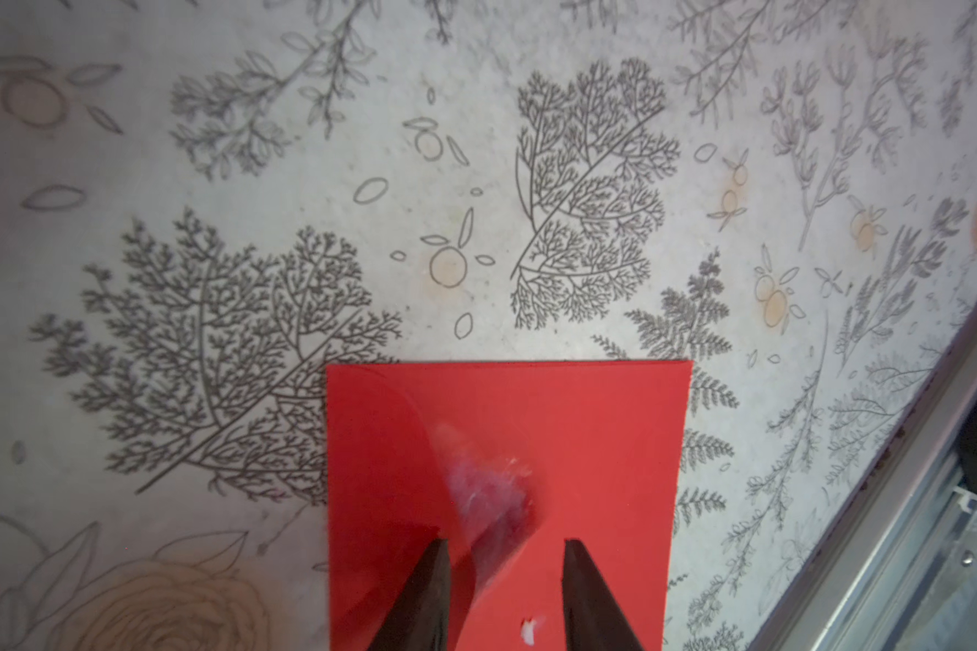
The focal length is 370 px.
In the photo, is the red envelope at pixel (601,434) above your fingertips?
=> yes
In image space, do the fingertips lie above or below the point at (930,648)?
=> above
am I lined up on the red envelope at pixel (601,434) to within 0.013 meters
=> no
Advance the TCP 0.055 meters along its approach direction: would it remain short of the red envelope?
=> no
